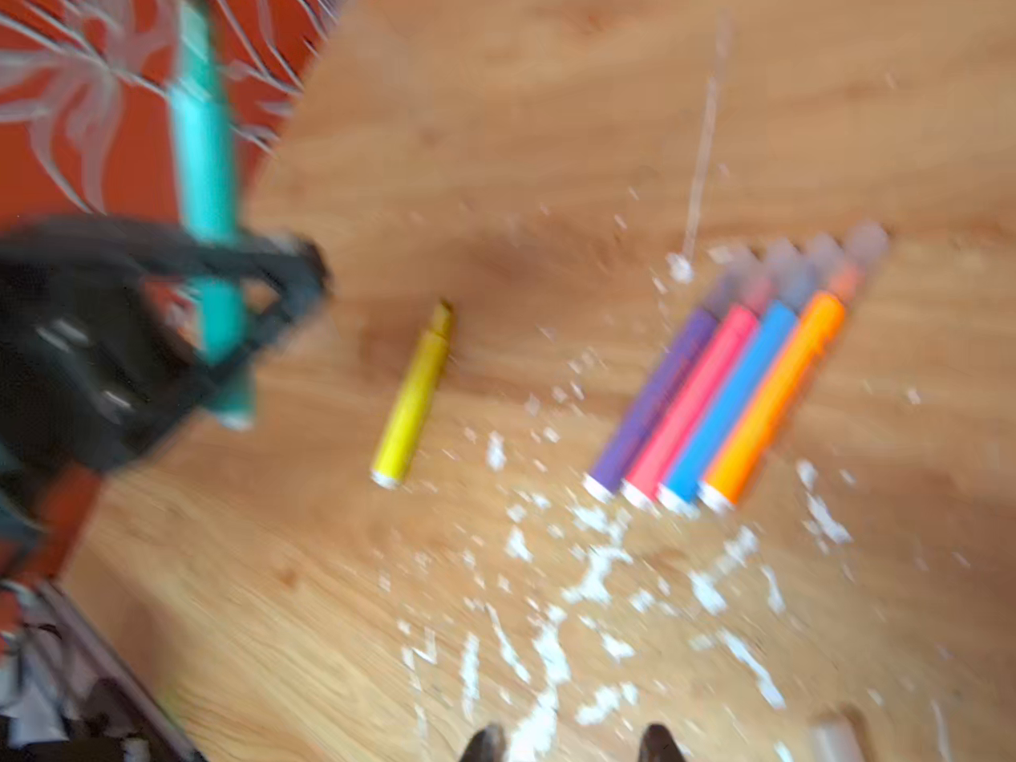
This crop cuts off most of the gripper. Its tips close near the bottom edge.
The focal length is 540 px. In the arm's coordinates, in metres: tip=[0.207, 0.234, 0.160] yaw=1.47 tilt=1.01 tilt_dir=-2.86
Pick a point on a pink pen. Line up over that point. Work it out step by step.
Pink pen: at (740, 323)
Going straight down, the gripper lands at: (753, 732)
Gap right in the picture: about 0.022 m (measured parallel to the ground, though from here the point appears left of the landing spot)
Gap up in the picture: about 0.158 m
Picture right, in the arm's axes = (cos(yaw), sin(yaw)) = (cos(1.47), sin(1.47)) = (0.101, 0.995)
Picture up, in the arm's axes = (-sin(yaw), cos(yaw)) = (-0.995, 0.101)
Move = gap right * picture right + gap up * picture up = 0.022 * (0.101, 0.995) + 0.158 * (-0.995, 0.101) = (-0.155, 0.038) m
Goal = tip + move = (0.207, 0.234) + (-0.155, 0.038) = (0.052, 0.272) m
Length of the move = sqrt((-0.155)^2 + 0.038^2) = 0.160 m
Lined up to begin with (within 0.02 m)? 0.160 >= 0.02, so no
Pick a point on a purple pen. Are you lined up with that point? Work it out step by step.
Purple pen: at (601, 484)
Going straight down, the gripper lands at: (753, 732)
Gap right in the picture: about -0.053 m
Gap up in the picture: about 0.100 m
Picture right, in the arm's axes = (cos(yaw), sin(yaw)) = (cos(1.47), sin(1.47)) = (0.101, 0.995)
Picture up, in the arm's axes = (-sin(yaw), cos(yaw)) = (-0.995, 0.101)
Move = gap right * picture right + gap up * picture up = -0.053 * (0.101, 0.995) + 0.100 * (-0.995, 0.101) = (-0.105, -0.043) m
Goal = tip + move = (0.207, 0.234) + (-0.105, -0.043) = (0.102, 0.191) m
Length of the move = sqrt((-0.105)^2 + (-0.043)^2) = 0.113 m
Lined up (within 0.02 m)? 0.113 >= 0.02, so no
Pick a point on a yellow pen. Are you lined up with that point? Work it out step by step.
Yellow pen: at (398, 447)
Going straight down, the gripper lands at: (753, 732)
Gap right in the picture: about -0.191 m
Gap up in the picture: about 0.149 m
Picture right, in the arm's axes = (cos(yaw), sin(yaw)) = (cos(1.47), sin(1.47)) = (0.101, 0.995)
Picture up, in the arm's axes = (-sin(yaw), cos(yaw)) = (-0.995, 0.101)
Move = gap right * picture right + gap up * picture up = -0.191 * (0.101, 0.995) + 0.149 * (-0.995, 0.101) = (-0.168, -0.175) m
Goal = tip + move = (0.207, 0.234) + (-0.168, -0.175) = (0.039, 0.059) m
Length of the move = sqrt((-0.168)^2 + (-0.175)^2) = 0.243 m
Lined up (within 0.02 m)? 0.243 >= 0.02, so no
